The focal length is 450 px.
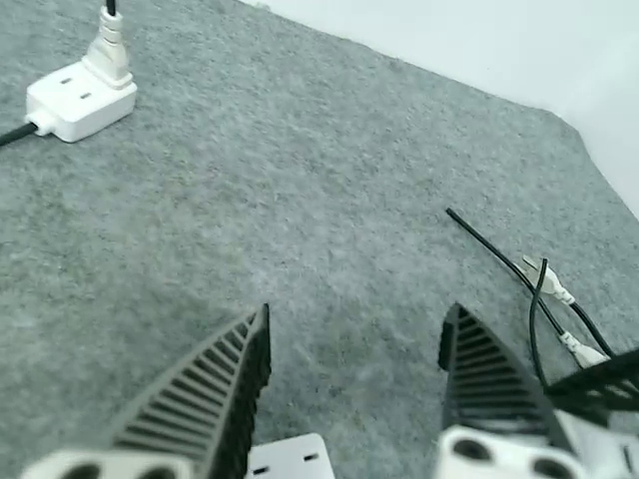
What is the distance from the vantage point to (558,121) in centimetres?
69.4

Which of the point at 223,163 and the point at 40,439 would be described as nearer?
the point at 40,439

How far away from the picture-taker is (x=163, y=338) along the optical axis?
0.635 ft

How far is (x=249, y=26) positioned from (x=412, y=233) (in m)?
0.234

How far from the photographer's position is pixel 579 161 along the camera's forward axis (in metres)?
0.634

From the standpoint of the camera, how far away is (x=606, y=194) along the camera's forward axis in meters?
0.611

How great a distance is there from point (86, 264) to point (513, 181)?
0.434 meters

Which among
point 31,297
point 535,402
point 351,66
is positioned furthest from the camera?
point 351,66

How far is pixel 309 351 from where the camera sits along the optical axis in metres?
0.225

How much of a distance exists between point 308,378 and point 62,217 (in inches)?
5.33

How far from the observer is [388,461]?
8.31 inches

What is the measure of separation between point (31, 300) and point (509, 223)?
0.385m

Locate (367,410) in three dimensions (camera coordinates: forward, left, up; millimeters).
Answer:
(222, -25, -83)

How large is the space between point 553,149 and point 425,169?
31.0 cm

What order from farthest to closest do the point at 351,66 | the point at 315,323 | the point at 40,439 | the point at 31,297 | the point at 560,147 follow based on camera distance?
the point at 560,147
the point at 351,66
the point at 315,323
the point at 31,297
the point at 40,439

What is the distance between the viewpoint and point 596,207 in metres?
0.564

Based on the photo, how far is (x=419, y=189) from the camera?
0.377 metres

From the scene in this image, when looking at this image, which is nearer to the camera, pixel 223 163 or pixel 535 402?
pixel 535 402

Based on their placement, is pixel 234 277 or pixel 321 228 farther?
pixel 321 228

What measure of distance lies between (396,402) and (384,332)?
0.039 metres

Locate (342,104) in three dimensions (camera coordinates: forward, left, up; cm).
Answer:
(39.8, -2.3, 12.1)

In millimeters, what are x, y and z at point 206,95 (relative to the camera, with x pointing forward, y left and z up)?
(309, 76, 100)

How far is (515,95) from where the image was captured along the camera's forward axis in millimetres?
641
